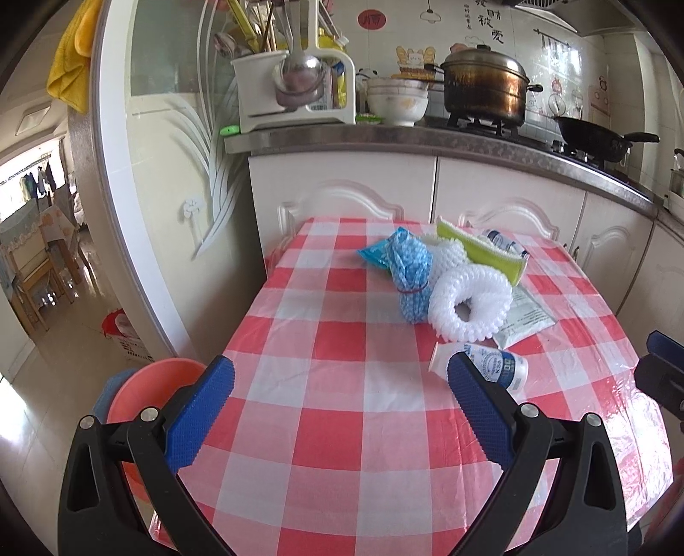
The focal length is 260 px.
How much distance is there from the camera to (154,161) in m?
0.34

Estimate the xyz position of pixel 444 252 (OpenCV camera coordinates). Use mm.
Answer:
(116, -34, 287)

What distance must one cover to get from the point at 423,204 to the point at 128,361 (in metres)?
1.36

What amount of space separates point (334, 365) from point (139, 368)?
115.0cm

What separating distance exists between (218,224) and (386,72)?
31.64 inches

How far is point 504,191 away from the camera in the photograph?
0.47 metres

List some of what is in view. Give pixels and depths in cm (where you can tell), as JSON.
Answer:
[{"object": "blue foam net", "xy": [406, 273]}, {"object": "white foam net ring", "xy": [470, 303]}, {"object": "salmon-pink basin", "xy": [145, 385], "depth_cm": 30.3}, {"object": "green-edged tray", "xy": [483, 252], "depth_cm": 28.0}, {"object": "checked tablecloth", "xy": [334, 427], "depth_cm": 20.1}]

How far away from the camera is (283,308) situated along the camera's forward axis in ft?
1.07

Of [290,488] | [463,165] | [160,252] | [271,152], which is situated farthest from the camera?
[271,152]

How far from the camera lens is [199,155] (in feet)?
1.47

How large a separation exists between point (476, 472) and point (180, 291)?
0.56 meters

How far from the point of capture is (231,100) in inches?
19.56

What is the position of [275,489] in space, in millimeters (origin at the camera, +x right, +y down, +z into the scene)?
(-53, 161, 152)

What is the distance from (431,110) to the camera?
799 mm

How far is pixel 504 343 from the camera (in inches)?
9.57

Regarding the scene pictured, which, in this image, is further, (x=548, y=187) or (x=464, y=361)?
(x=548, y=187)

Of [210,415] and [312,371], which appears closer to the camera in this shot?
[210,415]

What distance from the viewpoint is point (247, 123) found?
1.474ft
